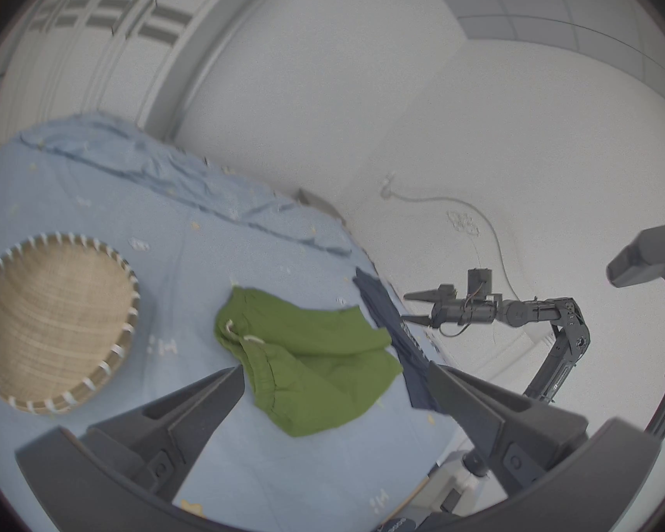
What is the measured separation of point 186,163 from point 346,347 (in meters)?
0.89

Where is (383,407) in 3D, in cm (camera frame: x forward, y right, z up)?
(42.3, 12.4, -34.8)

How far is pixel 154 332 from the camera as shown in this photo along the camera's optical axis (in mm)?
250

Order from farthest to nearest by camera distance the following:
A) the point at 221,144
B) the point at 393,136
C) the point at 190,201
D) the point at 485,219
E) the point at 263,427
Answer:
1. the point at 393,136
2. the point at 221,144
3. the point at 485,219
4. the point at 190,201
5. the point at 263,427

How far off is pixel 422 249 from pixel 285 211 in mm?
772

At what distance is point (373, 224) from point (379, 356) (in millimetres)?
1050

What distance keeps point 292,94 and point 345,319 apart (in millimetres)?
1629

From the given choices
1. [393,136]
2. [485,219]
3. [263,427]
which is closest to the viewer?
[263,427]

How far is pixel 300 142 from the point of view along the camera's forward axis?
4.925ft

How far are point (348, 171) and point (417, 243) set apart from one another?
1110 millimetres

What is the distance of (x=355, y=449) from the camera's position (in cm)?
29.7

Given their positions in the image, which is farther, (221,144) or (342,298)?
(221,144)

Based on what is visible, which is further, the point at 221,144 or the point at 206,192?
the point at 221,144

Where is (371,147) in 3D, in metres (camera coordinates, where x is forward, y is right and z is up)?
(1.733, 0.363, 1.129)

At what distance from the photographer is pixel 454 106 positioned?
3.618 ft

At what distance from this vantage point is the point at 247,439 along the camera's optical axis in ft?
0.73

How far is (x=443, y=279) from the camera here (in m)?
0.97

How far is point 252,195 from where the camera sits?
0.78 meters

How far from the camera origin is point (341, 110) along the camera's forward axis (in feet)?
4.69

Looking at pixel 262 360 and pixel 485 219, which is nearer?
pixel 262 360

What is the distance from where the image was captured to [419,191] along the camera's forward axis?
1.20m

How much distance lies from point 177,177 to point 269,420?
74.7cm

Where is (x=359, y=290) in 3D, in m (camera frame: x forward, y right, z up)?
(0.867, 0.119, -0.106)
